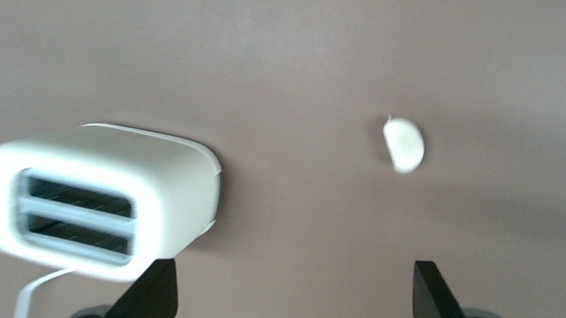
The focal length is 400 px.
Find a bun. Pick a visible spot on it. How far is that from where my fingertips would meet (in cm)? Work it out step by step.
Where the fingertips would meet: at (294, 284), depth ~ 16.4 cm
Bun: at (403, 146), depth ~ 51.1 cm
Ahead = object depth - fingertip depth = 51.1 - 16.4 = 34.7 cm
Right of the fingertips ~ 11.6 cm
Down from the fingertips ~ -4.5 cm
Distance = sqrt(ahead**2 + right**2 + down**2) = sqrt(34.7**2 + 11.6**2 + (-4.5)**2) = 36.9 cm
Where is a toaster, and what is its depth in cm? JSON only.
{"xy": [105, 203], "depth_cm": 43.5}
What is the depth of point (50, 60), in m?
0.574
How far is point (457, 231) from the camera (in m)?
0.526
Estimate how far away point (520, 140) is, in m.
0.501
